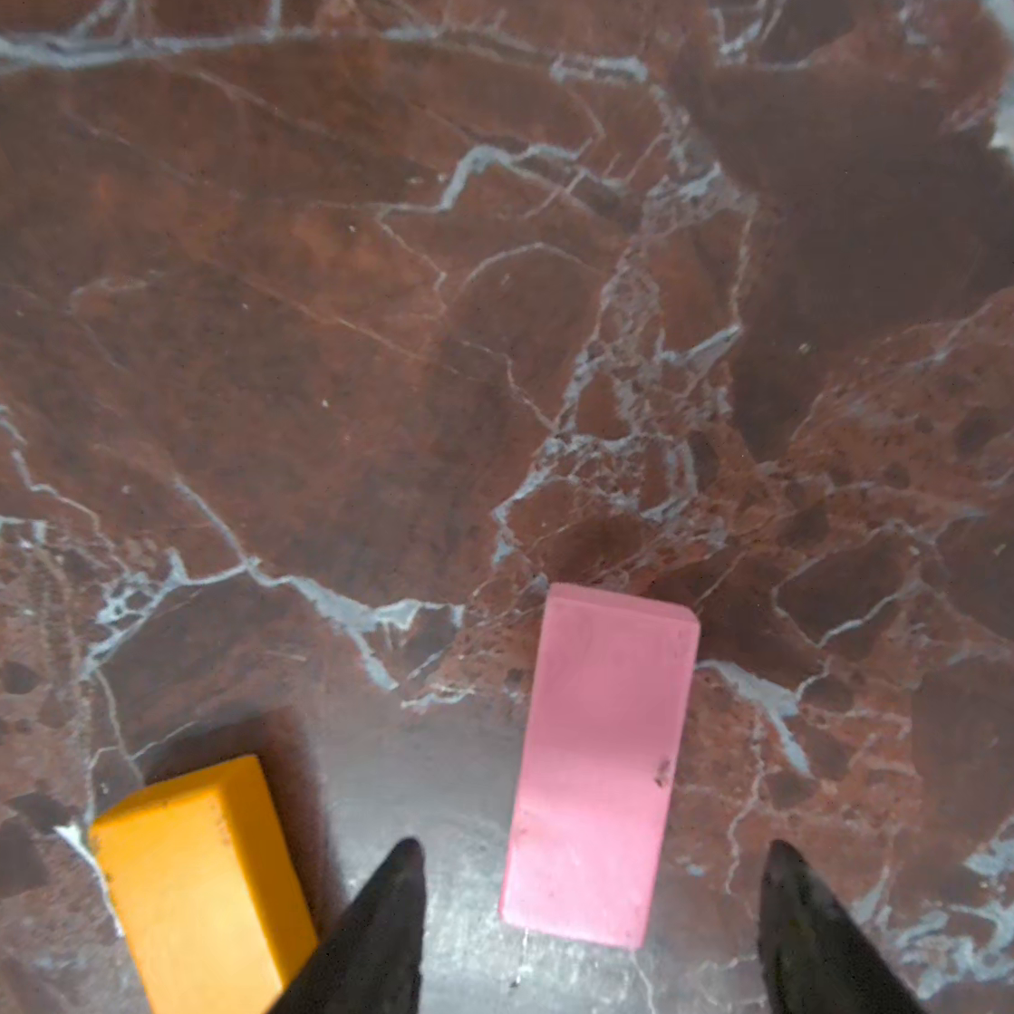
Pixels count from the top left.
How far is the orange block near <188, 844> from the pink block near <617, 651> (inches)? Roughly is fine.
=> 4 in
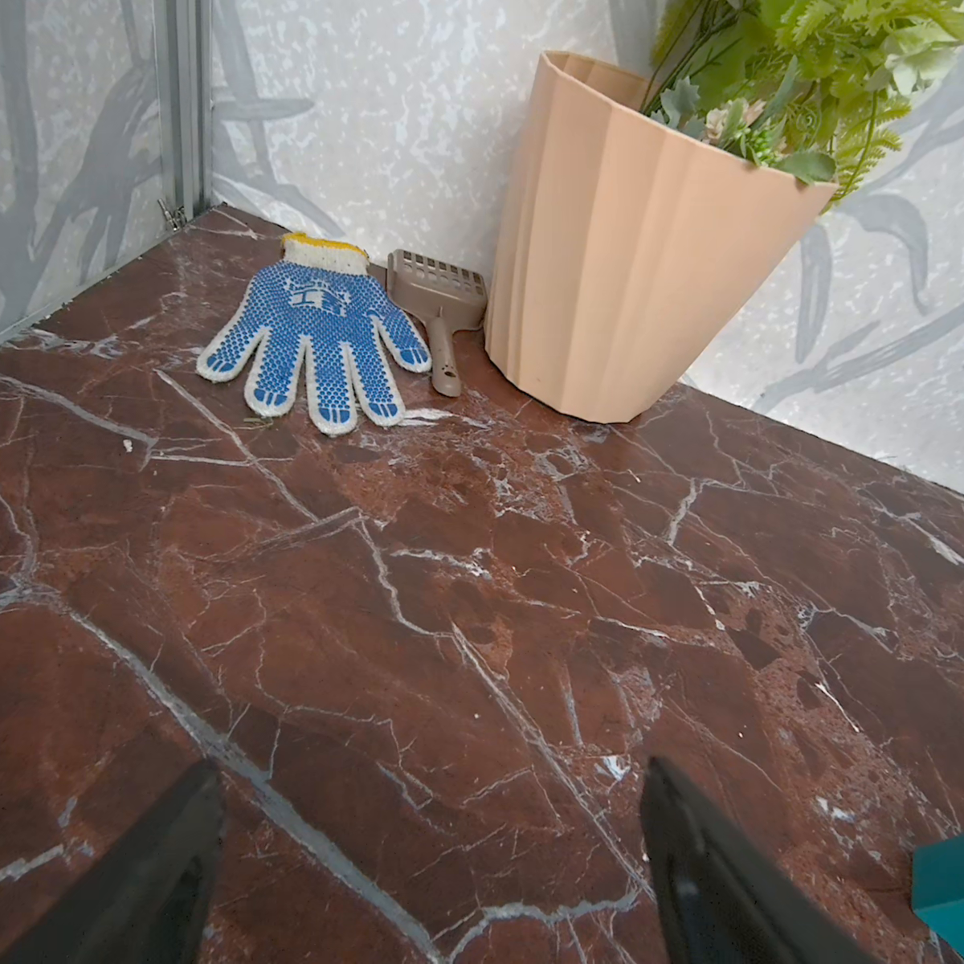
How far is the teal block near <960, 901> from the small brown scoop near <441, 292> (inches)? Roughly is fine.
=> 17 in
